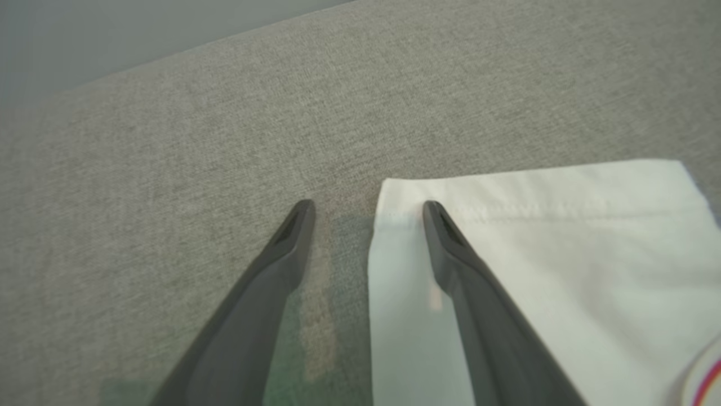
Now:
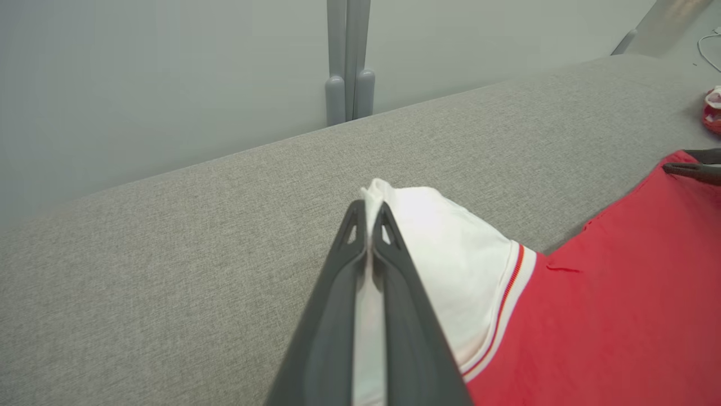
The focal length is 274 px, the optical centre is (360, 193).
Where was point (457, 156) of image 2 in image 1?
[626, 65]
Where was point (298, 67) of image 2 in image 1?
out of view
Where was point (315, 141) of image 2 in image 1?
[352, 19]
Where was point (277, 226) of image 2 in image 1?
[284, 201]
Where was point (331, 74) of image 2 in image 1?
out of view
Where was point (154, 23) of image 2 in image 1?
out of view
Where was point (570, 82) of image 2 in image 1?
out of view
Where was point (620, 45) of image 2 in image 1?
out of view
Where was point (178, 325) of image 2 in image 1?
[107, 399]
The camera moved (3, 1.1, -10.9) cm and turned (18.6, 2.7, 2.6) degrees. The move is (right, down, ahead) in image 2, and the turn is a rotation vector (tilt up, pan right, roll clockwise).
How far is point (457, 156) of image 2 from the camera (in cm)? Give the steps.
Match in image 1: (626, 65)
Lens distortion: too large to triangulate
Depth by eye ≈ 25.5 cm
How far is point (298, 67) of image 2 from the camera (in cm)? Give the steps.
Match in image 1: out of view, so can't triangulate
Depth by eye ≈ 49.0 cm
